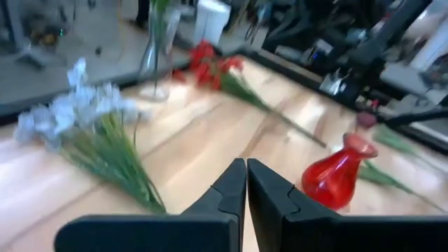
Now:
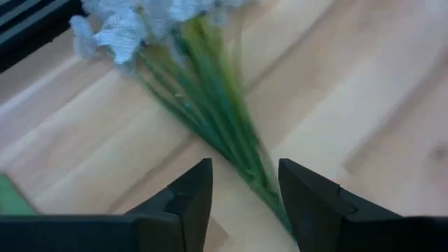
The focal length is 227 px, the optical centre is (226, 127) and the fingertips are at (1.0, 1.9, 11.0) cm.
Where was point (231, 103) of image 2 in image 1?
[130, 154]
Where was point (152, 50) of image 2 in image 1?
[78, 136]
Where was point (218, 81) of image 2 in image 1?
[122, 144]
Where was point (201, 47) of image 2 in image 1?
[111, 129]
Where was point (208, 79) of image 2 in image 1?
[117, 144]
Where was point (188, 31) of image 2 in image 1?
[104, 121]
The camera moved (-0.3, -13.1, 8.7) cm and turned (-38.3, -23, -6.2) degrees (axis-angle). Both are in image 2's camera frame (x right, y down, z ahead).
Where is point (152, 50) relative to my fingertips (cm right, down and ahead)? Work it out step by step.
In image 1: (78, 136)
Lens distortion: small
Without the rotation = (78, 136) rotated by (38.3, 23, 6.2) degrees = (178, -40)
Disparity in y = -40 - 50 = -90 px
Pixels from centre = -40 - 127 = -167 px
Depth = (focal length × move down - pixels from centre × move ahead) / disparity = (227 × (-13.1) - (-167) × 8.7) / (-90) = (-2973.7 - (-1452.9)) / (-90) = -1520.8 / (-90) = 16.9 cm
Right of the camera = (x - centre x) × depth / focal length = (152 - 226) × 16.9 / 227 = -5.5 cm
Down from the camera = (y - centre y) × depth / focal length = (50 - 127) × 16.9 / 227 = -5.7 cm
Offset = (right, down, depth) - fingertips = (-5.5, -5.7, 16.9) - (1.0, 1.9, 11.0) = (-6.5, -7.6, 5.9) cm
Between the fingers? no
